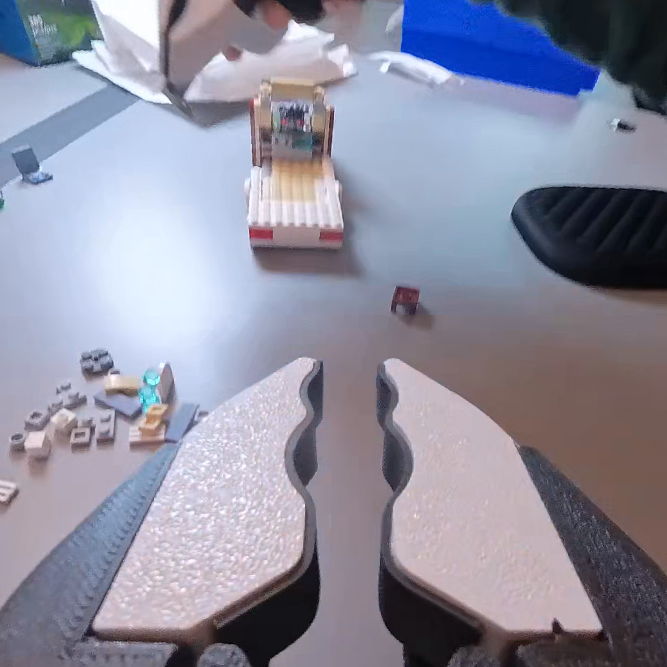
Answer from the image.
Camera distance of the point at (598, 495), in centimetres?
Approximately 22.5 centimetres
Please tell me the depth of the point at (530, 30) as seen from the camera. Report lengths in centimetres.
Approximately 70.5 centimetres
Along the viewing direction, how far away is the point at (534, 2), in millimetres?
Approximately 322 millimetres
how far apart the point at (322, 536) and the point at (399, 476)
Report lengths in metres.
Approximately 0.121 metres
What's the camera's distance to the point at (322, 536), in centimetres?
Approximately 20.1 centimetres
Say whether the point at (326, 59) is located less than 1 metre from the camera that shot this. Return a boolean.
True
